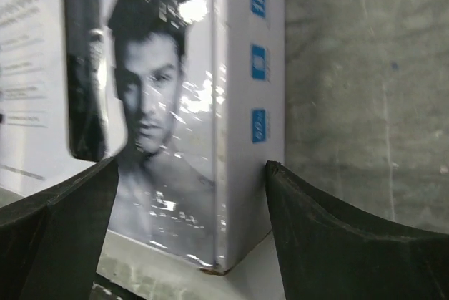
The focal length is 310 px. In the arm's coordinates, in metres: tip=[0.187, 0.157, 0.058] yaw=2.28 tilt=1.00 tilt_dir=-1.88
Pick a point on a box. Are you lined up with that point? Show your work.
Box: at (136, 52)
Going straight down, the gripper lands at: (189, 165)
Offset right in the picture ≈ -0.025 m
Offset up in the picture ≈ 0.055 m
Picture right, in the arm's axes = (cos(yaw), sin(yaw)) = (cos(2.28), sin(2.28)) = (-0.651, 0.759)
Picture up, in the arm's axes = (-sin(yaw), cos(yaw)) = (-0.759, -0.651)
Move = offset right * picture right + offset up * picture up = -0.025 * (-0.651, 0.759) + 0.055 * (-0.759, -0.651) = (-0.025, -0.055) m
New position = tip + move = (0.187, 0.157) + (-0.025, -0.055) = (0.162, 0.102) m
Distance to move = sqrt((-0.025)^2 + (-0.055)^2) = 0.060 m
Lined up (within 0.02 m)? 0.060 >= 0.02, so no
